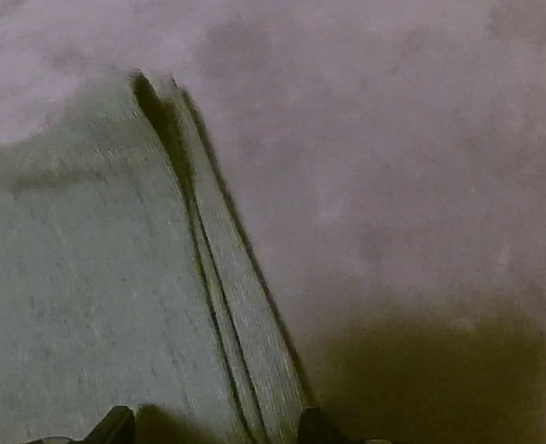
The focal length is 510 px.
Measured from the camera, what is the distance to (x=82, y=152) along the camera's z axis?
0.702 ft

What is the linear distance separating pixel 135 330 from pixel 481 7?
29.4 centimetres

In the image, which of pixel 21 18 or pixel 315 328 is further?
pixel 21 18

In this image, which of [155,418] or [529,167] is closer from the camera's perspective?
[155,418]

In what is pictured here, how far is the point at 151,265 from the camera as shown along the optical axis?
0.607 ft

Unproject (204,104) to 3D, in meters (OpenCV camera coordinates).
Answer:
(-0.031, -0.056, 0.236)

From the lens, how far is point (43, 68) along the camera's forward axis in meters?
0.255

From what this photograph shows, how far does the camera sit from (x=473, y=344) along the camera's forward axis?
6.85 inches

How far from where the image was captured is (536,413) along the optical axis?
160 millimetres

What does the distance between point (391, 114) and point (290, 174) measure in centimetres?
6.2

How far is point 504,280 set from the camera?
0.620 ft

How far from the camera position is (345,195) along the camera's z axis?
20.8cm

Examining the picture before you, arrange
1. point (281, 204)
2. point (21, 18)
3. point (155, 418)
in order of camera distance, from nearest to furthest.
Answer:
point (155, 418), point (281, 204), point (21, 18)

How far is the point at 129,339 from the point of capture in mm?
169

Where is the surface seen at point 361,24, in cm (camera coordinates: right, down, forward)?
(5.2, -11.5, 27.8)

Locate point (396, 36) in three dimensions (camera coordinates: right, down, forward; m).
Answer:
(0.071, -0.107, 0.274)

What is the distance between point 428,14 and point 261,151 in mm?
160

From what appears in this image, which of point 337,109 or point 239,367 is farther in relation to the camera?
point 337,109

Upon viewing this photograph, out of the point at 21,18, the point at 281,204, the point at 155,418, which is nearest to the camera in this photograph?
the point at 155,418

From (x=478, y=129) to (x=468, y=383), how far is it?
0.125 m

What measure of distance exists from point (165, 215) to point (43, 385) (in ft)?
0.262

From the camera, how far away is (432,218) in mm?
203
